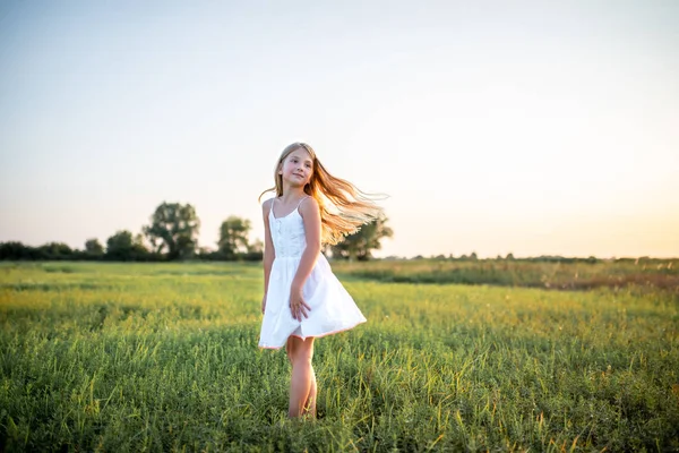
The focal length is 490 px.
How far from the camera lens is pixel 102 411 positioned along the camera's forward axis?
404 centimetres

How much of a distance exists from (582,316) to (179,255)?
226 feet

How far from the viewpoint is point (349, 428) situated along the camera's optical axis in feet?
11.9

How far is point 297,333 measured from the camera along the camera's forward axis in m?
3.76

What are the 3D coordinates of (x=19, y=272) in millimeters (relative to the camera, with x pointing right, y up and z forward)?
(-15747, -2258, 23953)

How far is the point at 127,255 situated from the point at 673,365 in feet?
182

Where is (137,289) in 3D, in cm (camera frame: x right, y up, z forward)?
(-654, -203, 1575)

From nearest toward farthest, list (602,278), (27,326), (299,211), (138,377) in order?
(299,211), (138,377), (27,326), (602,278)

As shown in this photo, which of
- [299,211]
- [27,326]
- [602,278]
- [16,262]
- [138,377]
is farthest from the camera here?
[16,262]

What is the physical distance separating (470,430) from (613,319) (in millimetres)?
8030

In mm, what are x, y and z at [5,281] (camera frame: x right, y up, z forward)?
(-12099, -1986, 17594)

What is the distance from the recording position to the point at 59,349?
6.10 metres

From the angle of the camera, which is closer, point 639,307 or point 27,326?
point 27,326

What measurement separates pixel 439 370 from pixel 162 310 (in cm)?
715

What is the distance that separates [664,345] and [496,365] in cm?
354

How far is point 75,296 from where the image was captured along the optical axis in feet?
41.3

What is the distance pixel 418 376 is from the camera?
502cm

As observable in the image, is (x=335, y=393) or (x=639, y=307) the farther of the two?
(x=639, y=307)

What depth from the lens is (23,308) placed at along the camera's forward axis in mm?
10328

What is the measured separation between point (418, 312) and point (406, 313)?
0.32 meters

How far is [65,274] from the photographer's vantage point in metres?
23.0

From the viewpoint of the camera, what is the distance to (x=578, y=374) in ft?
18.9

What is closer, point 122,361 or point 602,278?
point 122,361
